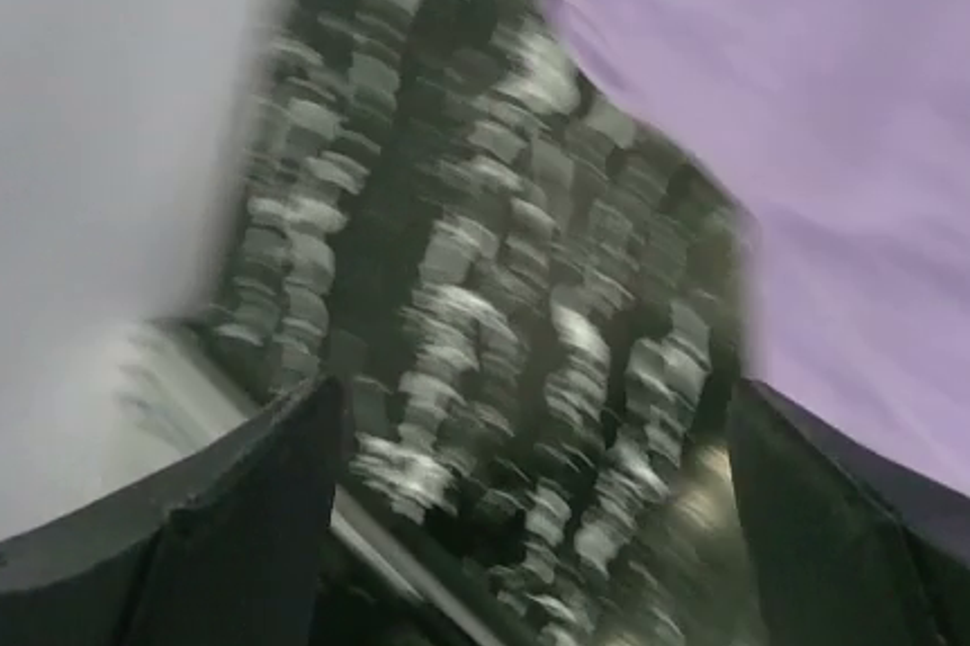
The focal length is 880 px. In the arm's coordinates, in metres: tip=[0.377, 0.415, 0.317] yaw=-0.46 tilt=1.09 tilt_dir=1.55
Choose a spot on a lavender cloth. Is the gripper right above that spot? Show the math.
Lavender cloth: pixel (962, 73)
Going straight down, the gripper lands at: (946, 361)
Offset right in the image ~ 0.011 m
Offset up in the image ~ 0.111 m
Image right, in the arm's axes = (cos(yaw), sin(yaw)) = (cos(-0.46), sin(-0.46)) = (0.896, -0.444)
Image up, in the arm's axes = (-sin(yaw), cos(yaw)) = (0.444, 0.896)
Move = offset right * image right + offset up * image up = 0.011 * (0.896, -0.444) + 0.111 * (0.444, 0.896) = (0.059, 0.095) m
New position = tip + move = (0.377, 0.415) + (0.059, 0.095) = (0.436, 0.510) m
Distance to move = sqrt(0.059**2 + 0.095**2) = 0.112 m
Lined up (within 0.02 m)? 0.112 >= 0.02, so no
